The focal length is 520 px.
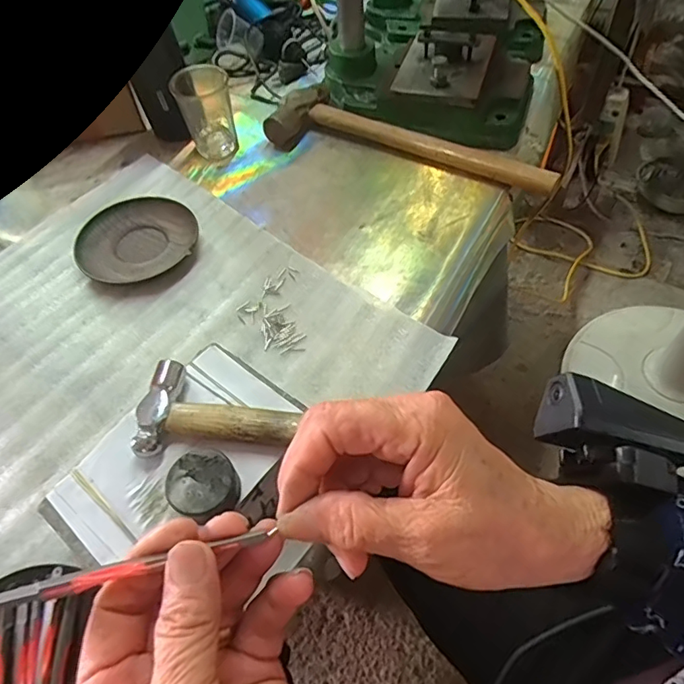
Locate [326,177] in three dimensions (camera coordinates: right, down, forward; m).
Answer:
(-0.017, -0.180, 0.566)

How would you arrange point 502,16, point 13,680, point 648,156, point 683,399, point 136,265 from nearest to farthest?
point 13,680 → point 136,265 → point 502,16 → point 683,399 → point 648,156

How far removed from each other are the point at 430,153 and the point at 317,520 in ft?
1.504

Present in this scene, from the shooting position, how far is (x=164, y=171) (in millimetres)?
574

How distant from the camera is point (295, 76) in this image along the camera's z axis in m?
0.718

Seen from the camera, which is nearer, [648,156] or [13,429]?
[13,429]

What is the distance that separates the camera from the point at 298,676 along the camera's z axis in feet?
2.515

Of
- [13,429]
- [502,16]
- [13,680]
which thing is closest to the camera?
[13,680]

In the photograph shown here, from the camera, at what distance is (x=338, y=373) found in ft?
1.353

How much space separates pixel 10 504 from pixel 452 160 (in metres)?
0.498

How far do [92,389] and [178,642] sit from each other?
0.951ft

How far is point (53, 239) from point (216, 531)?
44.7 centimetres

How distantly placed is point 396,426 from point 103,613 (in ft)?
0.423

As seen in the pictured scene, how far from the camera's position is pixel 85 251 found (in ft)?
1.626

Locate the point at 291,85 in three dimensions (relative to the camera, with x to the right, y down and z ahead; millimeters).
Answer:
(-71, -359, 723)

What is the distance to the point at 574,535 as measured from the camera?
0.199 meters

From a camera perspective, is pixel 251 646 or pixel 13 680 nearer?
pixel 251 646

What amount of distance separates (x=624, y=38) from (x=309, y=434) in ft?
3.863

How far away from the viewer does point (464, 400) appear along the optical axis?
103.4 cm

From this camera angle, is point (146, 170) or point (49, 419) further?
point (146, 170)

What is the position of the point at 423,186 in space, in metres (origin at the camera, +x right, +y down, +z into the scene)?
(0.087, -0.165, 0.549)

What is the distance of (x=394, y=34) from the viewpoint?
28.95 inches

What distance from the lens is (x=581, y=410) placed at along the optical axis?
0.721 ft
